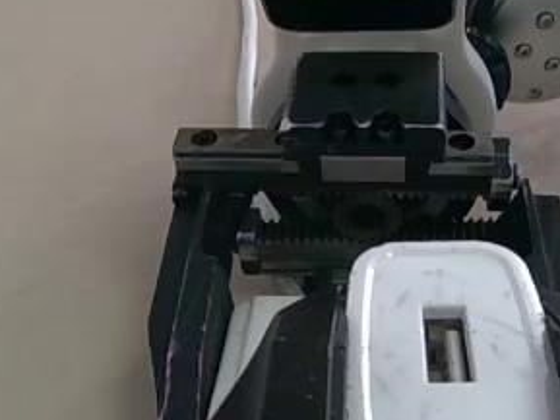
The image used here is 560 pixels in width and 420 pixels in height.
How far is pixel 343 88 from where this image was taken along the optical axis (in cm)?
16.7

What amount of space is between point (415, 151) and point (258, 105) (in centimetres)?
4.9

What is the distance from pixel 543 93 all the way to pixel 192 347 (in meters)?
0.162

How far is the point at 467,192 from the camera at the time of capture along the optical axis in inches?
6.64

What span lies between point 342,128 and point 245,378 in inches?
3.57

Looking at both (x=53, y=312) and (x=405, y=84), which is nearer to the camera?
(x=405, y=84)

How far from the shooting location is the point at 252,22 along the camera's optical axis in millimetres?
371

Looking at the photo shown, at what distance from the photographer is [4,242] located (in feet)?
0.780

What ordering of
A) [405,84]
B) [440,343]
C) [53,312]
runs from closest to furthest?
1. [440,343]
2. [405,84]
3. [53,312]

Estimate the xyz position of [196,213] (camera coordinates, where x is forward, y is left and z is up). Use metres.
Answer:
(0.170, 0.018, -0.001)

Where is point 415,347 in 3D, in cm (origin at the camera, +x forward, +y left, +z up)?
(8.2, -1.5, -1.5)

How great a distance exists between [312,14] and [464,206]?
54 millimetres

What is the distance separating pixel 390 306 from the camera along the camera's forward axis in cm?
8.8

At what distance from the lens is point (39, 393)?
0.611 feet

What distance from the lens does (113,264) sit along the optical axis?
227mm

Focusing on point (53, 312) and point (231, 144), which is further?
point (53, 312)

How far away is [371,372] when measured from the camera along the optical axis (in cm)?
8.0

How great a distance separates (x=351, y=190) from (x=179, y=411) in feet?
0.206

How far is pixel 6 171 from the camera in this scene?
271mm

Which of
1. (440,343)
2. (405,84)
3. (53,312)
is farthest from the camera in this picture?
(53,312)

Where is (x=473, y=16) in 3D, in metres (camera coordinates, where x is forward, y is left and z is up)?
(0.227, -0.058, 0.058)

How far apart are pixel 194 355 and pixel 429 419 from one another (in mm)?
74
